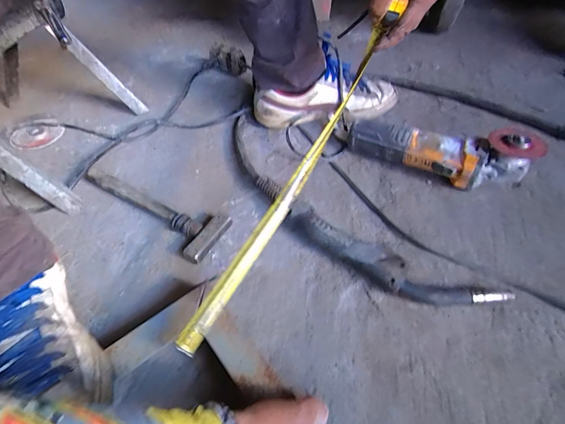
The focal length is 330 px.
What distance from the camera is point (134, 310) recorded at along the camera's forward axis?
0.408 m

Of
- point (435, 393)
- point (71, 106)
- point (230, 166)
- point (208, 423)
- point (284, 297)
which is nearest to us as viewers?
point (208, 423)

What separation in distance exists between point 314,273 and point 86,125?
1.808 ft

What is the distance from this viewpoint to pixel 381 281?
41.9 cm

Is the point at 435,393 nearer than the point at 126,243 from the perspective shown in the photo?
Yes

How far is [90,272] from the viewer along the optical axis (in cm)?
44.7

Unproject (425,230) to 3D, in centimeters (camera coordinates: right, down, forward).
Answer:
(20.8, 2.7, 47.7)

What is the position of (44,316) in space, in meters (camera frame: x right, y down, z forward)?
(-0.223, 0.098, 0.308)

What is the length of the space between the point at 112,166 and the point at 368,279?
0.470 m

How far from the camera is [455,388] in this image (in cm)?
35.0

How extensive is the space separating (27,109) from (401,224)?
2.638 feet

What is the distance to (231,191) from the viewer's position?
1.768 feet

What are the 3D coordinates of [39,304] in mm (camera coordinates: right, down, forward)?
(-232, 88, 313)

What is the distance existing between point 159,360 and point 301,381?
0.161m

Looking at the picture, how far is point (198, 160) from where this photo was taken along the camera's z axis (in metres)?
0.592

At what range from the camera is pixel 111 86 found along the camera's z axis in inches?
24.68

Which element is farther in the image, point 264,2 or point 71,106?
point 71,106

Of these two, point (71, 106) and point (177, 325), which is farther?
point (71, 106)

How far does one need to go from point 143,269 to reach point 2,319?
169 mm

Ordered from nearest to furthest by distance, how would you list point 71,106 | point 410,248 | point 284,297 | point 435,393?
1. point 435,393
2. point 284,297
3. point 410,248
4. point 71,106

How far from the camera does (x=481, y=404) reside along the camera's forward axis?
34.2 centimetres

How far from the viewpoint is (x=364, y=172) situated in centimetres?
56.8

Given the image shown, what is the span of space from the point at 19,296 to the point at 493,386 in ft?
1.601
